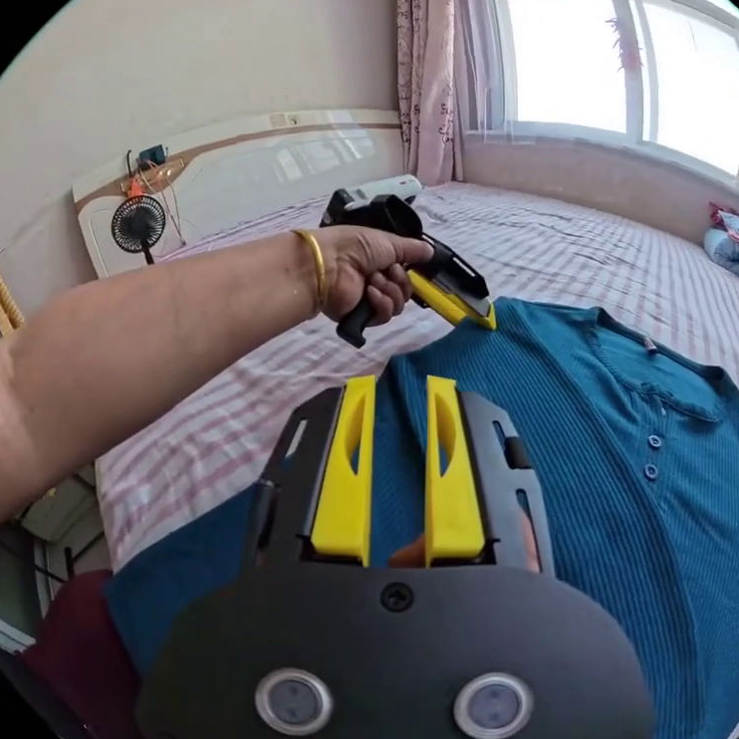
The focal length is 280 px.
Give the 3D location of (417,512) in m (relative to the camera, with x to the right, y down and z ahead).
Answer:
(0.049, 0.150, 0.269)

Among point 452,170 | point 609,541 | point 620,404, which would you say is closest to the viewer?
point 609,541

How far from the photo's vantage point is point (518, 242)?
0.882 metres

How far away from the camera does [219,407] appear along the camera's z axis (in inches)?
18.42

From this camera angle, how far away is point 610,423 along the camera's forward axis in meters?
0.286

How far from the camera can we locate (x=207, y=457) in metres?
0.384

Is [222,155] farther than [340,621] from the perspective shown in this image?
Yes

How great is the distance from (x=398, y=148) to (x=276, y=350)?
2713 mm

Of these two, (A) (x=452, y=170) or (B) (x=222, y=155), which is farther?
(A) (x=452, y=170)

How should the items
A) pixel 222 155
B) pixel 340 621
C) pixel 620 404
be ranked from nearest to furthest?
pixel 340 621, pixel 620 404, pixel 222 155

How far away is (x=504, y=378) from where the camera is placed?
382mm

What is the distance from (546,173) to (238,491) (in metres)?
2.755

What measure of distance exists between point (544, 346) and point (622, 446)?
21.4 centimetres

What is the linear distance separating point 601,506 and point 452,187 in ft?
8.177

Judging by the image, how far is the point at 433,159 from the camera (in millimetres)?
2115

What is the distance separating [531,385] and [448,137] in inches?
108.49

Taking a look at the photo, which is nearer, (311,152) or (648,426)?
(648,426)

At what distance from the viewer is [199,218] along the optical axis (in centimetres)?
153.8

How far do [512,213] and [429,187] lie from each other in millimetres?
1124

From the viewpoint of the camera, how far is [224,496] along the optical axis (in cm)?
33.1

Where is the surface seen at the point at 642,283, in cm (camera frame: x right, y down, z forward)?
(82.0, -28.0, 56.8)

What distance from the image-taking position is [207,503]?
0.323 meters

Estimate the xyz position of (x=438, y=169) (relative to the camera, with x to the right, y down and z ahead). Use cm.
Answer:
(58.6, -184.3, 215.4)
